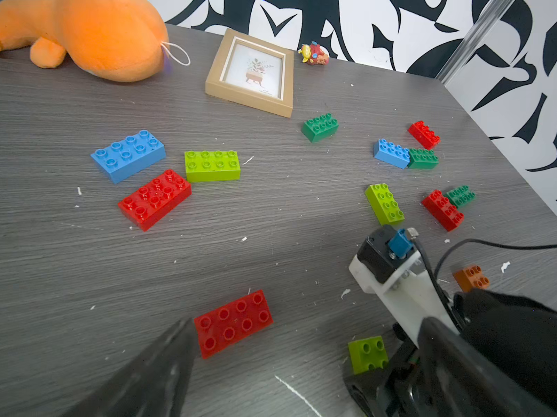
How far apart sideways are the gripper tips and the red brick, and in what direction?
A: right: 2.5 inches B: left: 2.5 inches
B
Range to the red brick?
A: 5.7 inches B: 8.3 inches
B
